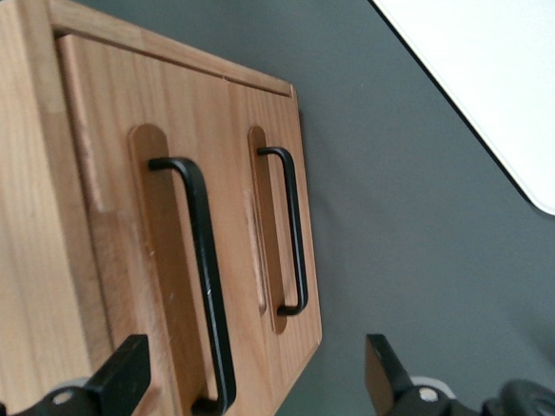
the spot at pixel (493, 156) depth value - 15 in
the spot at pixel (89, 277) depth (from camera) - 7 in
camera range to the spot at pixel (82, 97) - 7 in
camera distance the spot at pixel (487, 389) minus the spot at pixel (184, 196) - 7 in
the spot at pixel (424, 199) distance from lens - 17 in
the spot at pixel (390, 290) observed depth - 18 in
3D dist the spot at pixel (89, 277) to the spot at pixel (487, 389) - 18 in
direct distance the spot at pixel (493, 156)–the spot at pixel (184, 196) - 13 in
